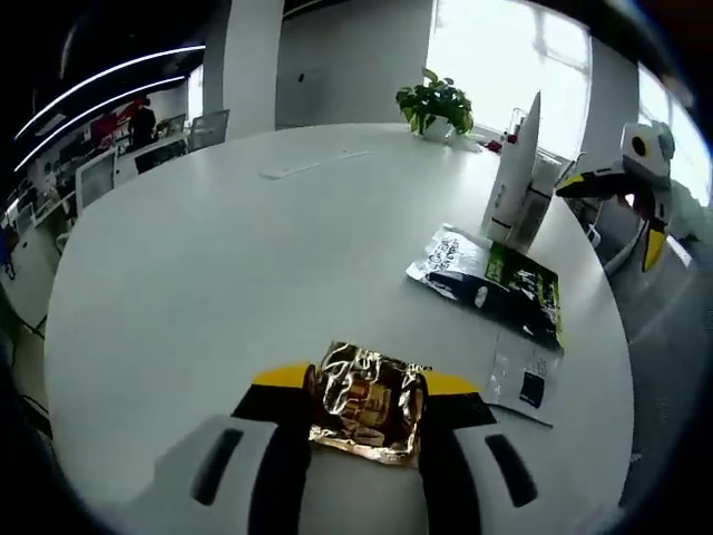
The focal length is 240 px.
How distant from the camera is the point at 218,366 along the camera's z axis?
0.374 ft

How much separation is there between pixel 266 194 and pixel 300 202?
0.061m

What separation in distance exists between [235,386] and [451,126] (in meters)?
1.134

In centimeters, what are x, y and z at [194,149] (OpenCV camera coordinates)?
(-143.1, -100.9, 144.8)

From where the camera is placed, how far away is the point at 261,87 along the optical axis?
6.335ft

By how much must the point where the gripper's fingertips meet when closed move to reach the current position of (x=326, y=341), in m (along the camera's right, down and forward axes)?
(-0.019, -0.005, 0.014)

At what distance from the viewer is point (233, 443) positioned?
0.047m

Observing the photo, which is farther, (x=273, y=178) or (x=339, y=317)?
(x=273, y=178)

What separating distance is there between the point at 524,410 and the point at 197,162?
0.765 metres

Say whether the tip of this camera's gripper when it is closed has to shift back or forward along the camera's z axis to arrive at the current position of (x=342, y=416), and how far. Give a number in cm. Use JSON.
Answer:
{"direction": "back", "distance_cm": 3.3}

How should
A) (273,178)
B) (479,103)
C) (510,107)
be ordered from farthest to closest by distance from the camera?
(479,103) > (510,107) > (273,178)

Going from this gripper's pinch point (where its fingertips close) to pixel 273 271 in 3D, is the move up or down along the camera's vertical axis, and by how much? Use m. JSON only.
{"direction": "up", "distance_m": 0.048}

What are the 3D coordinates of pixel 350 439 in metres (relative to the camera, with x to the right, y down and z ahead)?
(-0.005, 0.078, 0.086)

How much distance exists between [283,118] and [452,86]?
9.700ft

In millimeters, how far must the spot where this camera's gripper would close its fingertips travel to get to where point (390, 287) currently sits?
70

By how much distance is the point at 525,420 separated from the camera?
0.096 m

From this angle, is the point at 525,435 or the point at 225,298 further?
the point at 225,298

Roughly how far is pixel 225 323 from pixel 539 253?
1.149ft

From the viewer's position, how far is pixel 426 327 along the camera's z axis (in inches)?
6.01

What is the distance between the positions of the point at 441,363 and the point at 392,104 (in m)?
2.766

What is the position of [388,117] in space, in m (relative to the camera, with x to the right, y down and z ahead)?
(0.299, -1.689, 2.253)

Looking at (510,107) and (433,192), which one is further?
(510,107)

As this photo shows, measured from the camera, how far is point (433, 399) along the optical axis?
0.261 ft

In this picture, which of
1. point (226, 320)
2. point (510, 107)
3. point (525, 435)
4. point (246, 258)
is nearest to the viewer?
point (525, 435)

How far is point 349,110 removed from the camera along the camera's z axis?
241.3 centimetres

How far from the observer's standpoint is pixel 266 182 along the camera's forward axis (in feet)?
1.107

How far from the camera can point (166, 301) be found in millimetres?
142
